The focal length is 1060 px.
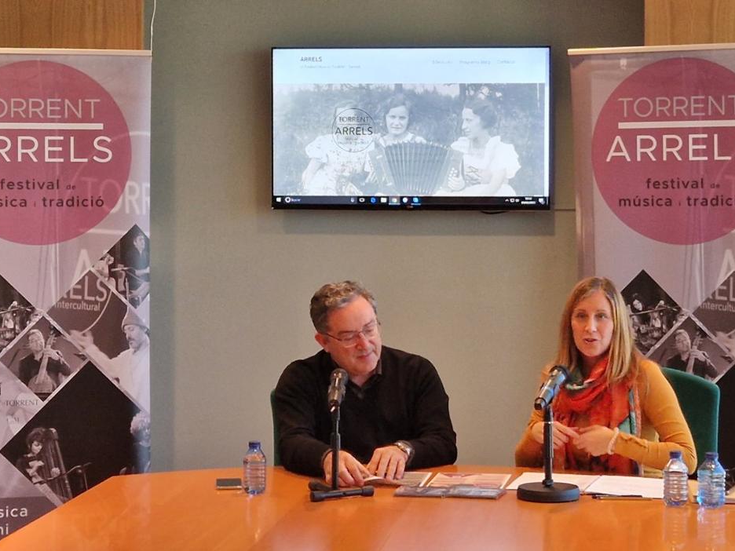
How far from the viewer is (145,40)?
515cm

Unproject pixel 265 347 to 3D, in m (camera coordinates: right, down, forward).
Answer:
(-0.50, 0.35, 5.17)

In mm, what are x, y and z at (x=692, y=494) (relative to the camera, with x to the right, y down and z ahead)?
(854, 576, 2771)

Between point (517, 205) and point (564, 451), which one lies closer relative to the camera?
point (564, 451)

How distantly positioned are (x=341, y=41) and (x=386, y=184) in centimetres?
75

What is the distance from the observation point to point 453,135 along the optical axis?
496 centimetres

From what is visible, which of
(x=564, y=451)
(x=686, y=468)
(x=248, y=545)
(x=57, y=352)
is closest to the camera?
(x=248, y=545)

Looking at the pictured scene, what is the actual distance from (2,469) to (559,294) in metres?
2.64

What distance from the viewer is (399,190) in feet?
16.3

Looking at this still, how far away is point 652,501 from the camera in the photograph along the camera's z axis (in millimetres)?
2713

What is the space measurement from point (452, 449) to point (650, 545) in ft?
3.57

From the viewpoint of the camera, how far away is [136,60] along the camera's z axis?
14.9ft

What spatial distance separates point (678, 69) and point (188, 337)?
2.58 m

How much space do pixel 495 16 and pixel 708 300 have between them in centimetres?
170

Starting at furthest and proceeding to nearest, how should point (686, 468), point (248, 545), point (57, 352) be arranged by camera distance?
1. point (57, 352)
2. point (686, 468)
3. point (248, 545)

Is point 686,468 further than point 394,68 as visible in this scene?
No

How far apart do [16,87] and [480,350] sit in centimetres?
242

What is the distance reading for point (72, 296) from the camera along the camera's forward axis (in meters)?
4.47

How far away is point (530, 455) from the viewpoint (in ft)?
10.9

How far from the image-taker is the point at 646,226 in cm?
445

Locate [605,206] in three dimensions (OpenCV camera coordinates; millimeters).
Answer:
(1009, -291, 4475)

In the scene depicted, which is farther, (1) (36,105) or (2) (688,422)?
(1) (36,105)

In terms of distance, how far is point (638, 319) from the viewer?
4.45m
